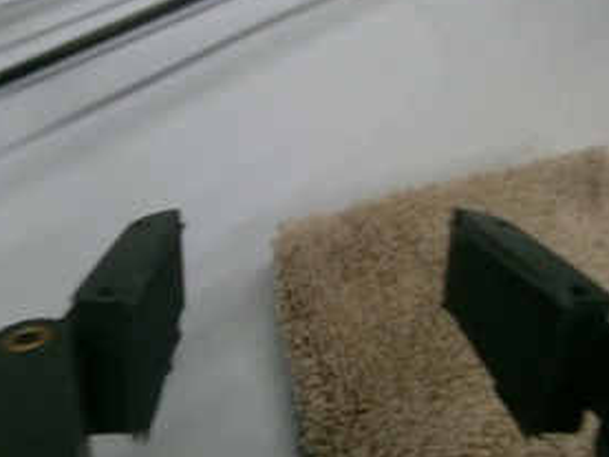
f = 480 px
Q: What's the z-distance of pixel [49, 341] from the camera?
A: 6 cm.
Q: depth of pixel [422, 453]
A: 13 cm.
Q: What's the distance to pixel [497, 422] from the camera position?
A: 12 cm.
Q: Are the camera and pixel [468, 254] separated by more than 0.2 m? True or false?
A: False.
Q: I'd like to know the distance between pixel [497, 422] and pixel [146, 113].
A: 14 cm.
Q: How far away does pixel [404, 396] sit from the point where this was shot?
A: 13 cm.
